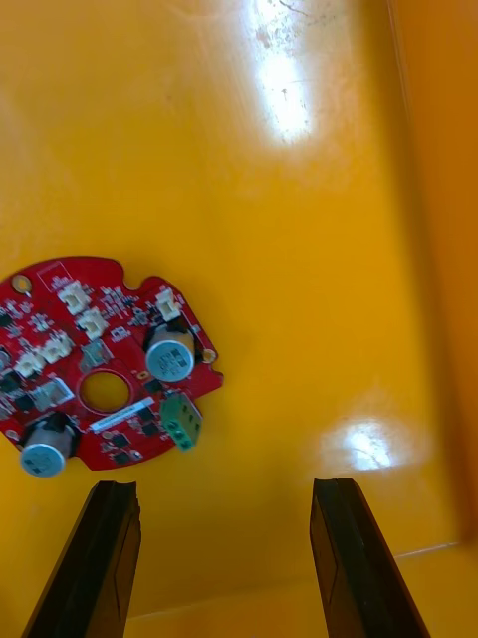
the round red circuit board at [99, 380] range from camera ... 0.15 meters.
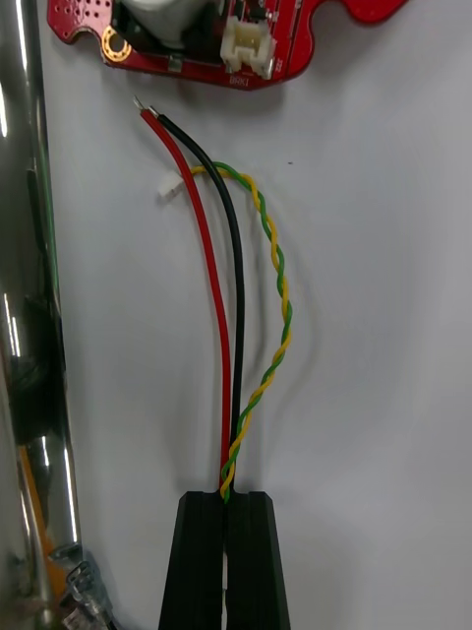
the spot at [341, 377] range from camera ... 0.10 meters.
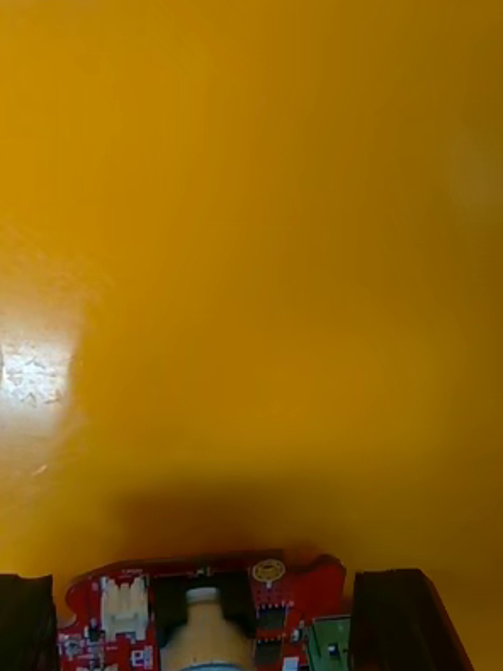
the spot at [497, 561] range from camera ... 0.13 meters.
